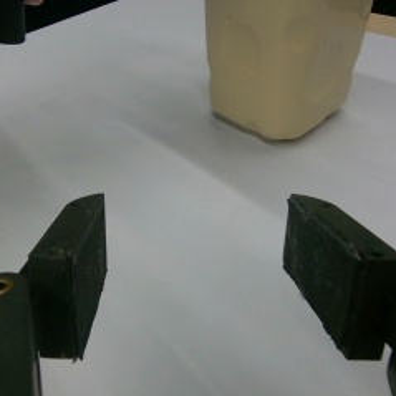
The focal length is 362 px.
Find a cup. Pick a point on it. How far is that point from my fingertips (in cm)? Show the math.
Where the fingertips would meet: at (193, 219), depth ≈ 11.2 cm
Cup: at (282, 62), depth ≈ 20.1 cm
Ahead = object depth - fingertip depth = 20.1 - 11.2 = 8.9 cm
Right of the fingertips ≈ 5.7 cm
Down from the fingertips ≈ -8.3 cm
Distance = √(ahead² + right² + down²) = √(8.9² + 5.7² + (-8.3)²) = 13.4 cm
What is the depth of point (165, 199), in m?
0.223
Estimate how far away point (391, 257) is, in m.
0.069
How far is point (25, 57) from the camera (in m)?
0.427
